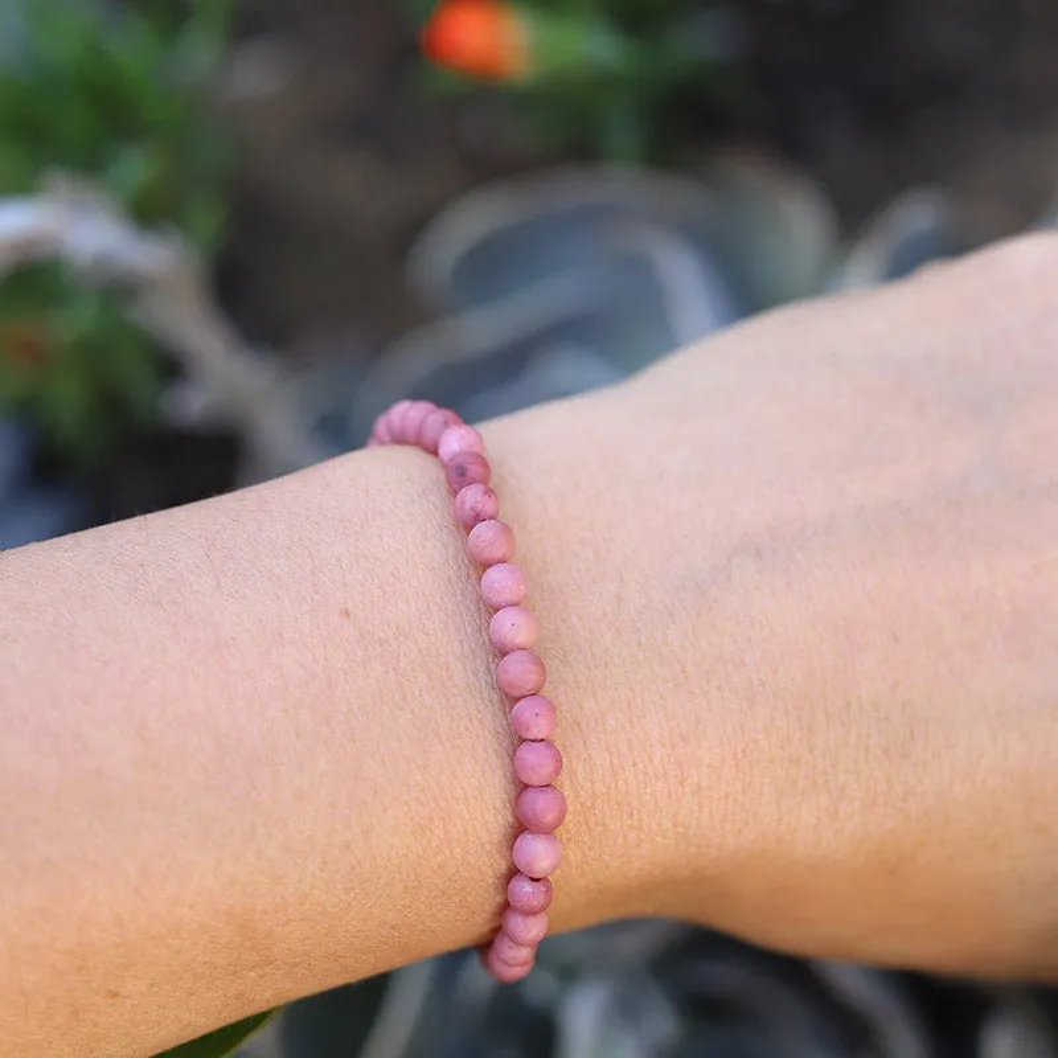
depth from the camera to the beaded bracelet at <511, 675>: 186 millimetres.
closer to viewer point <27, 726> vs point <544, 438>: Point <27, 726>.
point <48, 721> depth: 178 millimetres.
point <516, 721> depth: 186 millimetres.
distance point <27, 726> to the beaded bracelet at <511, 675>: 45 millimetres.
